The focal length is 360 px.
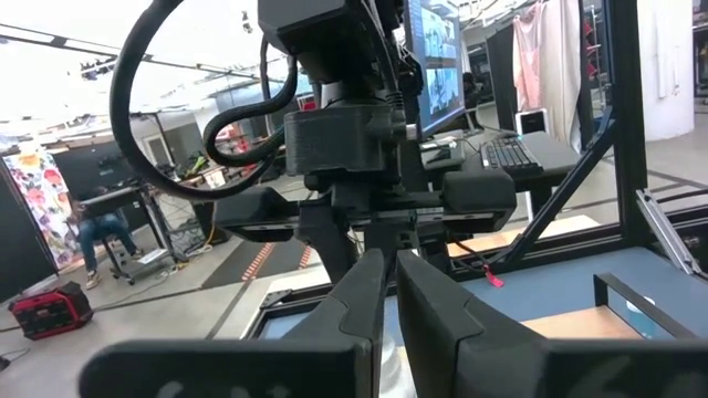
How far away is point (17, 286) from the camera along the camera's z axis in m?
3.523

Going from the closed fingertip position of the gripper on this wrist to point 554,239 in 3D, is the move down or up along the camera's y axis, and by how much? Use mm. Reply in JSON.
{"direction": "down", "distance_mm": 54}

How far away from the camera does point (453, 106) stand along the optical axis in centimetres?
129.0

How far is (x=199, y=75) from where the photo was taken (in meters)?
4.780

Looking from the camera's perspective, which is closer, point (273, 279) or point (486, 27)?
point (273, 279)

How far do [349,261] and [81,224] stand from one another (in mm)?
4275

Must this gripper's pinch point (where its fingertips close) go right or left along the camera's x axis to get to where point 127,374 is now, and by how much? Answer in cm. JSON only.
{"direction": "left", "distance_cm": 3.3}

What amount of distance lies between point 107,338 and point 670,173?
15.328 feet

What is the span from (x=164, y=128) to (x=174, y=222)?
1286 mm

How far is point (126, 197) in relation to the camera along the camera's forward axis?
359.0 cm

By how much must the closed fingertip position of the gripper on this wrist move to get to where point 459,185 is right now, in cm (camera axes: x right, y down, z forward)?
(4.7, -2.9, 9.0)

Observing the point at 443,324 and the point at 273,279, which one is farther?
the point at 273,279

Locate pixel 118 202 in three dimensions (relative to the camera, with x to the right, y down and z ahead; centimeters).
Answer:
(-237.6, 0.6, 354.1)

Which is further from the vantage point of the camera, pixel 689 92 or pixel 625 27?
pixel 689 92

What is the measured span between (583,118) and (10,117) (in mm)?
5930

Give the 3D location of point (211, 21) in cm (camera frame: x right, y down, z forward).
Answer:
(-187.9, -233.8, 459.2)

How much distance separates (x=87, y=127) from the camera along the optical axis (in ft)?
13.854

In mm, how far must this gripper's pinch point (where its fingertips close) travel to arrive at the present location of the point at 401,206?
113

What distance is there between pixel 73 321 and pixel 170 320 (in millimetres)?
947

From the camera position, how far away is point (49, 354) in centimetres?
265.2

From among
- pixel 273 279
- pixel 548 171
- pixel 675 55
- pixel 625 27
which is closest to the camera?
pixel 625 27

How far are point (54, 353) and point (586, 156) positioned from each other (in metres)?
3.556

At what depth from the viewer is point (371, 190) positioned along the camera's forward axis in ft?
0.716

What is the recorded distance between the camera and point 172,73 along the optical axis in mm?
4643

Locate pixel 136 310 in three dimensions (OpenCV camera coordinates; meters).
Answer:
(-1.878, 0.919, 3.021)

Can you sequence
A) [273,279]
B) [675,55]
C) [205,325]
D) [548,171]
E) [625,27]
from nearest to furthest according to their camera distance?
[625,27] < [548,171] < [205,325] < [273,279] < [675,55]

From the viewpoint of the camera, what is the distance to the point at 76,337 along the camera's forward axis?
279.6 centimetres
